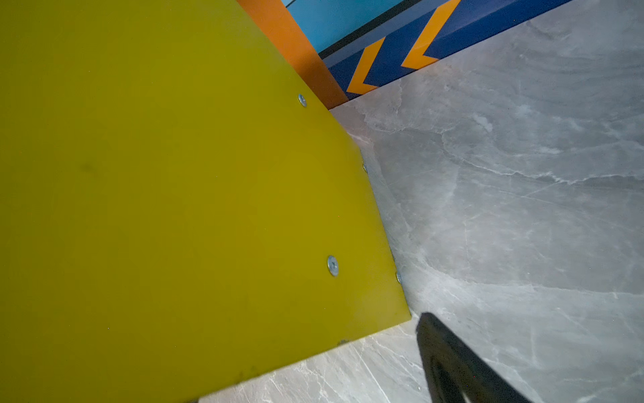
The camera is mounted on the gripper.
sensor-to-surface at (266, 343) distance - 0.074 metres
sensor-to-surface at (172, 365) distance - 0.051 metres
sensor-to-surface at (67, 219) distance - 0.046 metres
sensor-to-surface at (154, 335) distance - 0.051 metres
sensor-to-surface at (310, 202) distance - 0.136 metres
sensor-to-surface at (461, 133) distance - 0.240 metres
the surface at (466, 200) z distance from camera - 0.220 metres
